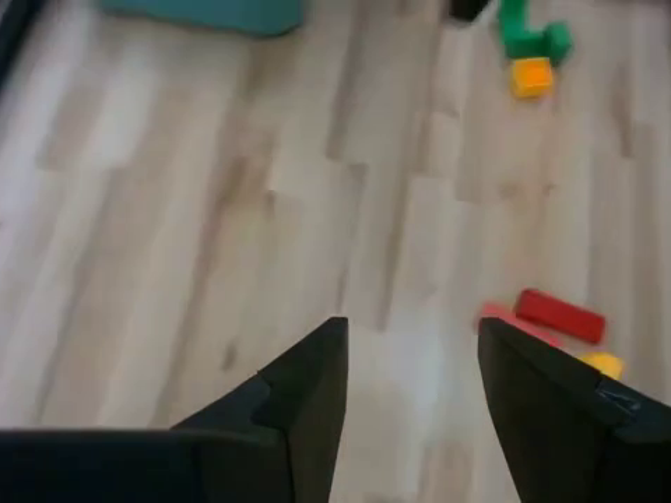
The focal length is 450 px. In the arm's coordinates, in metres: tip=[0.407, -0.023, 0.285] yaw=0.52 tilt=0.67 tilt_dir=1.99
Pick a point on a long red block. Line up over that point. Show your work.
Long red block: at (540, 308)
Where the gripper would land: (363, 385)
Error right in the image ≈ 0.155 m
Error up in the image ≈ 0.064 m
Image right, in the arm's axes = (cos(yaw), sin(yaw)) = (cos(0.52), sin(0.52)) = (0.868, 0.497)
Image up, in the arm's axes = (-sin(yaw), cos(yaw)) = (-0.497, 0.868)
Move = error right × image right + error up × image up = 0.155 × (0.868, 0.497) + 0.064 × (-0.497, 0.868) = (0.103, 0.133) m
Target = tip + move = (0.407, -0.023) + (0.103, 0.133) = (0.510, 0.110) m
Length of the move = √(0.103² + 0.133²) = 0.168 m
Lined up already (within 0.02 m)? 0.168 ≥ 0.02, so no
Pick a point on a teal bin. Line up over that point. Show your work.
Teal bin: at (276, 23)
Where the gripper would land: (363, 385)
Error right in the image ≈ -0.090 m
Error up in the image ≈ 0.348 m
Image right, in the arm's axes = (cos(yaw), sin(yaw)) = (cos(0.52), sin(0.52)) = (0.868, 0.497)
Image up, in the arm's axes = (-sin(yaw), cos(yaw)) = (-0.497, 0.868)
Move = error right × image right + error up × image up = -0.090 × (0.868, 0.497) + 0.348 × (-0.497, 0.868) = (-0.251, 0.257) m
Target = tip + move = (0.407, -0.023) + (-0.251, 0.257) = (0.156, 0.234) m
Length of the move = √((-0.251)² + 0.257²) = 0.359 m
Lined up already (within 0.02 m)? 0.359 ≥ 0.02, so no
